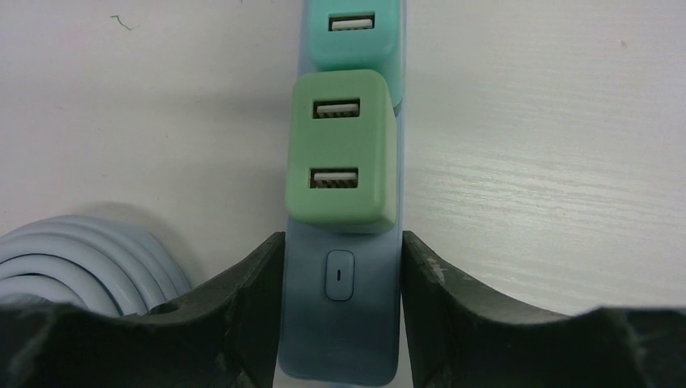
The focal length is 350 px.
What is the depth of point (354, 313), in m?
0.12
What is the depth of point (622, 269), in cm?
13.8
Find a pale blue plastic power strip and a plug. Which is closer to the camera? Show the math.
Pale blue plastic power strip: at (339, 335), depth: about 11.9 cm
Plug: at (353, 26), depth: about 9.3 cm
Compare the depths: 9.3 < 11.9
Answer: plug
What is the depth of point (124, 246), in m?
0.14
